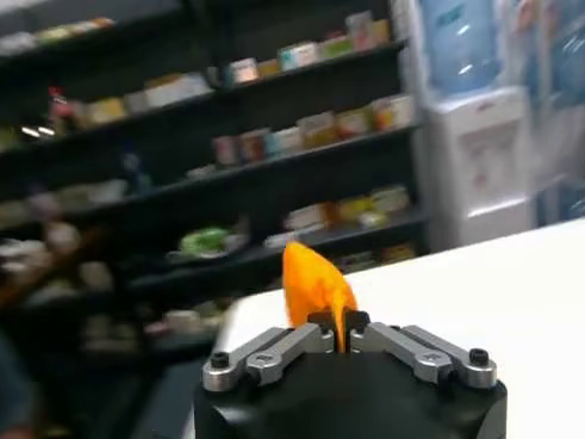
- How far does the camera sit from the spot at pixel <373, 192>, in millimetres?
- 1829 millimetres.
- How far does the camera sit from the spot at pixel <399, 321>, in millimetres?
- 510 millimetres.
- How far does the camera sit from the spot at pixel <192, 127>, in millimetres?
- 1815 millimetres.
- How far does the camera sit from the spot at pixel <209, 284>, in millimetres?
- 2006 millimetres.
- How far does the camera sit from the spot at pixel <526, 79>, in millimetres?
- 1554 millimetres.
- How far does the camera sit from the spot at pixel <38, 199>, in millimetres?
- 1849 millimetres.
